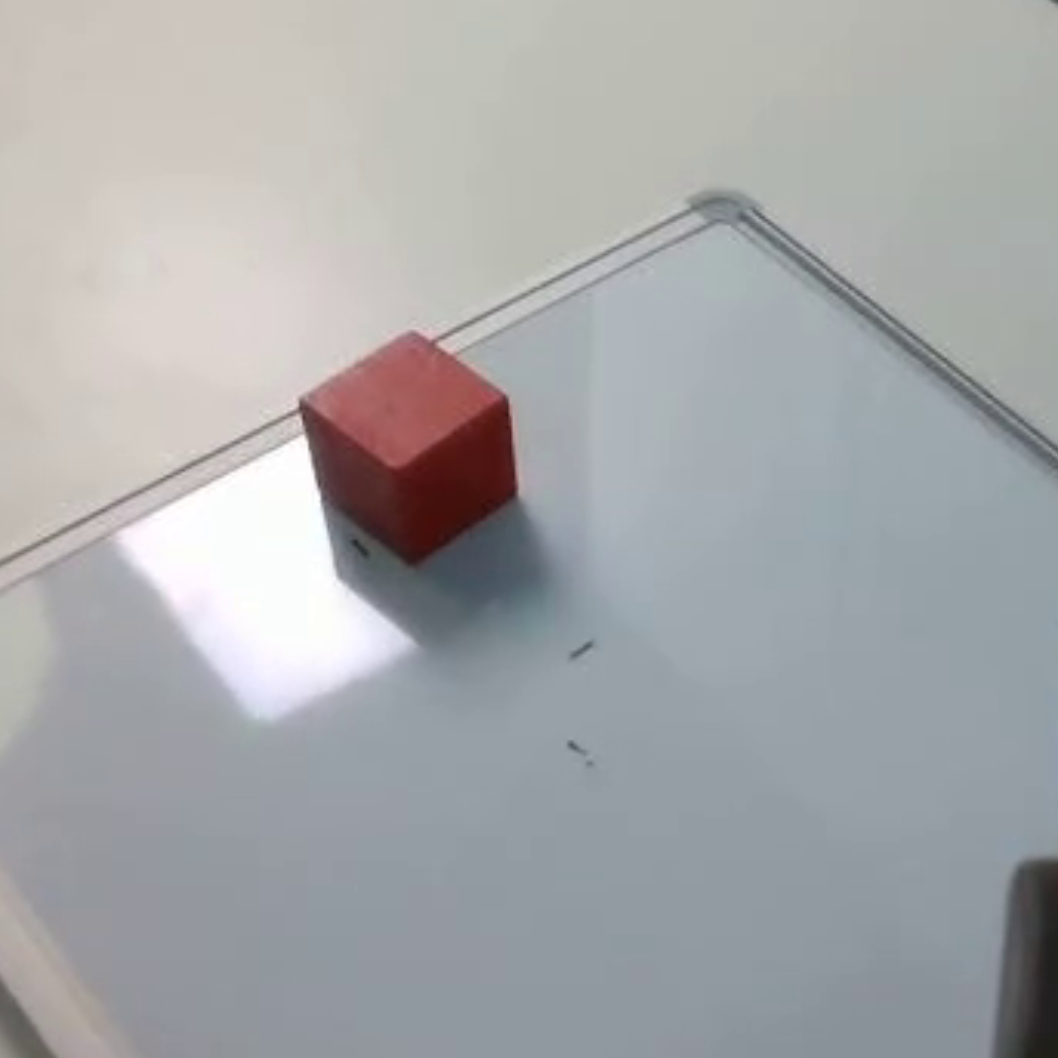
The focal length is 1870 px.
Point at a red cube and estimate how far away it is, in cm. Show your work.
Pixel: (408, 433)
Edge pixels: (358, 361), (467, 525)
Apparent span = √((467 − 358)² + (525 − 361)²) = 197 px
Real span ≈ 6.7 cm
Depth = focal length × real span / apparent span = 1870 × 6.7 / 197 = 63.6 cm
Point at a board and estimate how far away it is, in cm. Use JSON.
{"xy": [578, 843], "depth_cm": 58.0}
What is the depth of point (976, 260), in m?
0.787
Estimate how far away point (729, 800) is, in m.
0.594
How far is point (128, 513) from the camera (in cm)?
65.2
